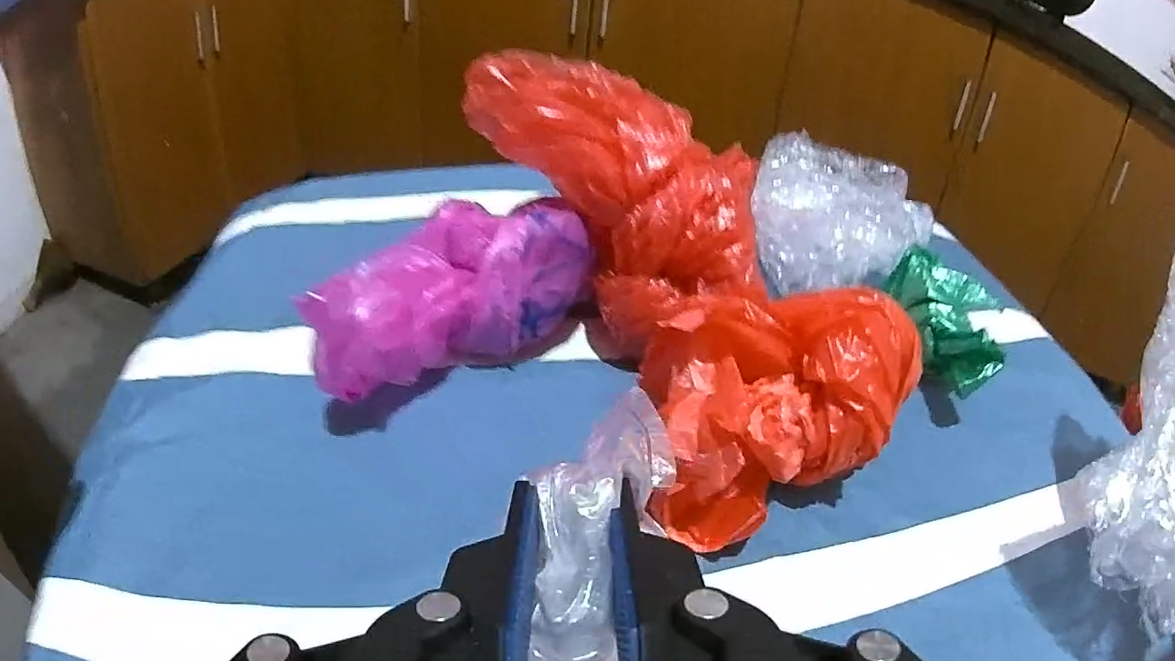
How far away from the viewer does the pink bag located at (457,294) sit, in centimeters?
Roughly 20.7 centimeters.
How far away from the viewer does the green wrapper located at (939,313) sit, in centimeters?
Roughly 23.5 centimeters.
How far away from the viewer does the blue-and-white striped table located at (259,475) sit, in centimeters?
Roughly 17.6 centimeters.
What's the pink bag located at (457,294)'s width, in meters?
Roughly 0.063 meters.
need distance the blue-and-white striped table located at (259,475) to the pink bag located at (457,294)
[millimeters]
Roughly 101 millimeters.
